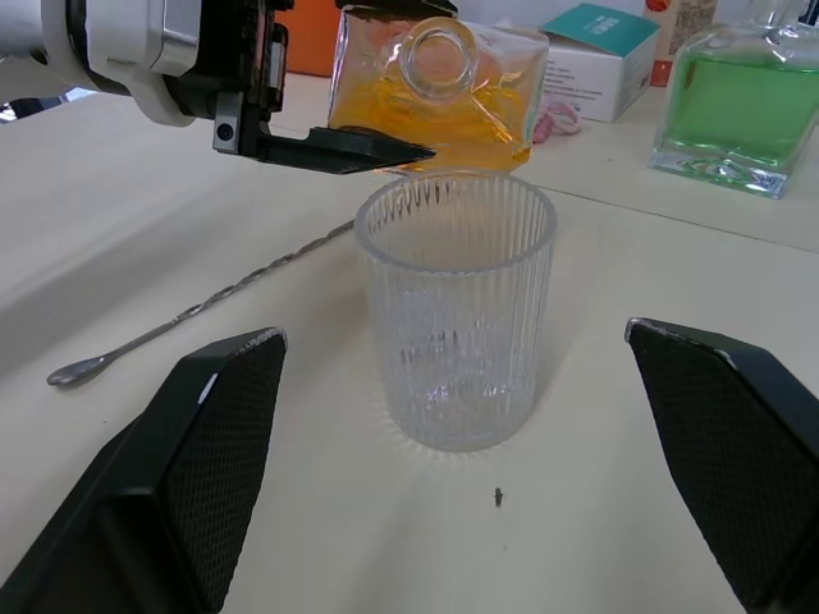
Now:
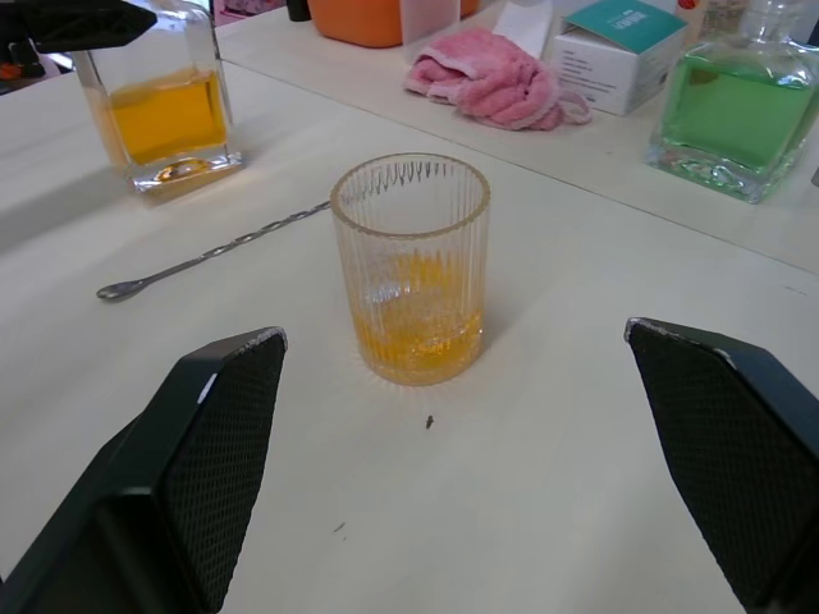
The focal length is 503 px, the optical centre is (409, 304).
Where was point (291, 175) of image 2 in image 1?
[267, 215]
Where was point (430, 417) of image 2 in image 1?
[498, 490]
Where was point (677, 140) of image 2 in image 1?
[680, 139]
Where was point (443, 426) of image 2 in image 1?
[510, 497]
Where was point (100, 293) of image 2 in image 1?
[52, 379]
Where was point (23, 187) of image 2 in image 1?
out of view
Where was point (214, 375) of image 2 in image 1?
on the gripper
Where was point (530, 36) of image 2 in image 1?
hidden
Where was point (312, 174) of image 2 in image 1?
[292, 212]
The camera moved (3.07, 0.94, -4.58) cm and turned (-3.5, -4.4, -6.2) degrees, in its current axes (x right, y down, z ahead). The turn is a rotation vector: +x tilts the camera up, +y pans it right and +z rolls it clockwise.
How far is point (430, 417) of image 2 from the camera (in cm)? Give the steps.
In image 1: (498, 490)
Lens distortion: small
Corrected for the turn = (498, 490) rotated by (3.5, 4.4, 6.2) degrees = (517, 469)
Shift in x = 517 - 430 = 87 px
Pixels from centre = 517 - 409 = 108 px
Depth = (focal length · move right - pixels from centre · move ahead) / shift = (503 · 3.07 - 108 · (-4.58)) / 87 = (1544.21 - (-494.64)) / 87 = 2038.85 / 87 = 23.4 cm
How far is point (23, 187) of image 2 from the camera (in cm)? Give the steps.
In image 1: out of view, so can't triangulate
Depth by eye ≈ 40.8 cm
